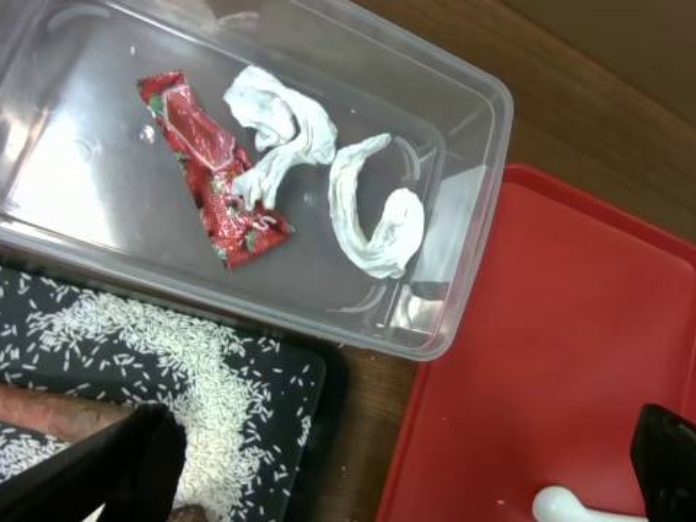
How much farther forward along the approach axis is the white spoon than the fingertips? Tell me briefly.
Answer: Approx. 7.4 inches.
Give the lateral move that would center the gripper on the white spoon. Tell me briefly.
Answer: 4.6 inches to the right, approximately.
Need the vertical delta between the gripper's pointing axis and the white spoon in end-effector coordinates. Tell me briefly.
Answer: 10.7 inches down in the tool frame.
